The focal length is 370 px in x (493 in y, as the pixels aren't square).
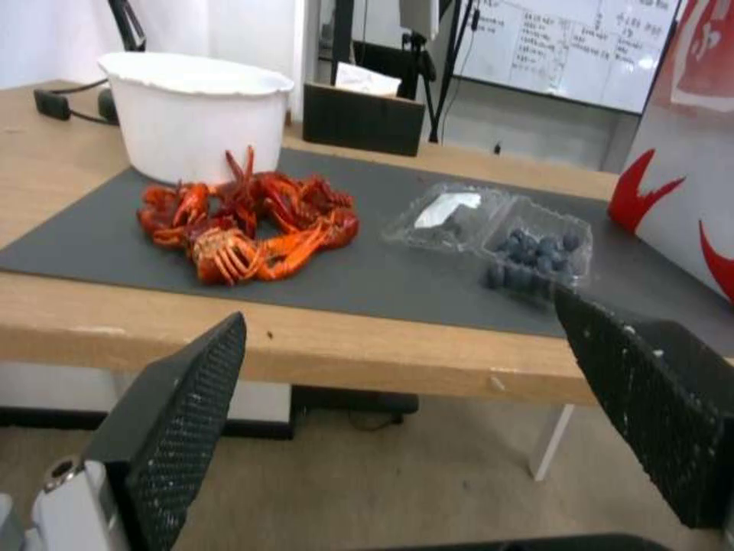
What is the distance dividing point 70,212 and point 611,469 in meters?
1.582

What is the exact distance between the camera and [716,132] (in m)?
0.436

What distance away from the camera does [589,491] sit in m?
1.212

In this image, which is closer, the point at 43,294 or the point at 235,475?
the point at 43,294

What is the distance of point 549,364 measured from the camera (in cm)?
28.5

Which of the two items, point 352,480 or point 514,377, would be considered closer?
point 514,377

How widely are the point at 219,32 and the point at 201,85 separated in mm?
241

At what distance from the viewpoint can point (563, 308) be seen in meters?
0.116

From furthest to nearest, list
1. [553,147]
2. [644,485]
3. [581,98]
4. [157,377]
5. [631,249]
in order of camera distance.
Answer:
[553,147] > [581,98] > [644,485] > [631,249] > [157,377]

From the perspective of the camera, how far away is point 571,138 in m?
3.230

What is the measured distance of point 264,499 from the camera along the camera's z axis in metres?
1.030

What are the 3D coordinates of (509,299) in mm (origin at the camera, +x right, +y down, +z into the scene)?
(135, 14, 352)

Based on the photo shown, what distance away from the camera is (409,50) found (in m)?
1.993

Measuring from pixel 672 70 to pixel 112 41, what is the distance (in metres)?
0.979

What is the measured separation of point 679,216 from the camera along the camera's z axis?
48.5 cm

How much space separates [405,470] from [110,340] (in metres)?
1.051

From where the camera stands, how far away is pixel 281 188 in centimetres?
40.4

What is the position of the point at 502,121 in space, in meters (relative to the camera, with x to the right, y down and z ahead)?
(1.140, -0.994, 3.114)

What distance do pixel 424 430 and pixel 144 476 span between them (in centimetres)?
129.9

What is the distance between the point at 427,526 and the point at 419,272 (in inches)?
34.12

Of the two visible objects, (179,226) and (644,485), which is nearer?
(179,226)

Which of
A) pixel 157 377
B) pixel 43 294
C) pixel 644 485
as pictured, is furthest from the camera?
pixel 644 485

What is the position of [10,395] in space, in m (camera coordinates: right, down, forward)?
(-1.030, 0.251, 1.061)
